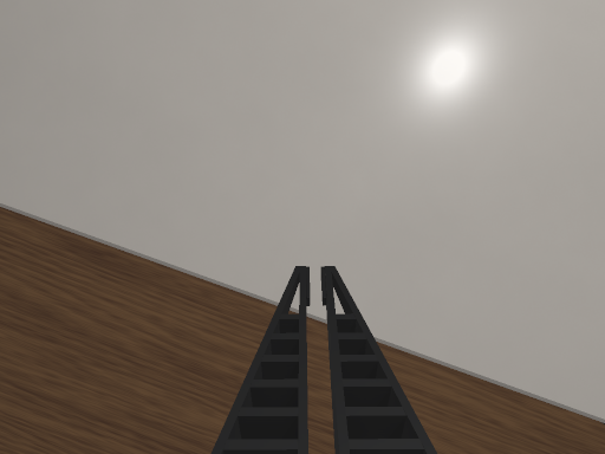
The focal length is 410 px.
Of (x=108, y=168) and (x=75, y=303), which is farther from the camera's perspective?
(x=75, y=303)

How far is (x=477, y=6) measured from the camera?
210 millimetres

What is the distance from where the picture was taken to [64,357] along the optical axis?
99.5 centimetres

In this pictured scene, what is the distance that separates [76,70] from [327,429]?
0.95 m

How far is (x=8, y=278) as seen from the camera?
1013mm

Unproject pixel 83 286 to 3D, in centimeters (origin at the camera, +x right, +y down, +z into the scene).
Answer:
(-53.9, 14.7, 100.5)

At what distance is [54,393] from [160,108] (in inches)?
41.18

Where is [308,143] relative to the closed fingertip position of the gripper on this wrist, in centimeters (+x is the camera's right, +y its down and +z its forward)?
(-0.2, -6.0, 3.9)

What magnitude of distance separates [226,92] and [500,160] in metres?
0.14

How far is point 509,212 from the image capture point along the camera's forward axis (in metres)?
0.20

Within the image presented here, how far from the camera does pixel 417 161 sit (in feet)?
0.68

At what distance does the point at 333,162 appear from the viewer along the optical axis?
207 mm

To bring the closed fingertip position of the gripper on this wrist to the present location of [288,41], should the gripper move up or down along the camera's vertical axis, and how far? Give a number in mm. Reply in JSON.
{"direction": "up", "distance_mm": 114}

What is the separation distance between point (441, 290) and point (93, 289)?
99.8 centimetres

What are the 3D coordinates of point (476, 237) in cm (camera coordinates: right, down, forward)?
(8.6, 0.5, 20.2)

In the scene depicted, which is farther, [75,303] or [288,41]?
[75,303]

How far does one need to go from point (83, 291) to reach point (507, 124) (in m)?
1.05

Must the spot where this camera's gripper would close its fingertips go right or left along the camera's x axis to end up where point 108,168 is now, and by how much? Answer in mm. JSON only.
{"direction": "left", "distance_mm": 105}

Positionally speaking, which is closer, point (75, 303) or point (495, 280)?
point (495, 280)

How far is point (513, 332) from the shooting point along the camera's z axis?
198mm

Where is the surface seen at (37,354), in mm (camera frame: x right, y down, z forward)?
(-647, 310, 997)

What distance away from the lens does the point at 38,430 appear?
98.4 cm

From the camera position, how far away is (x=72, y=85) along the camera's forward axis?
0.21 meters

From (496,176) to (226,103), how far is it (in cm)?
14.2

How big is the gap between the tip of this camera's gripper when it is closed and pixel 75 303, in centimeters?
102.1
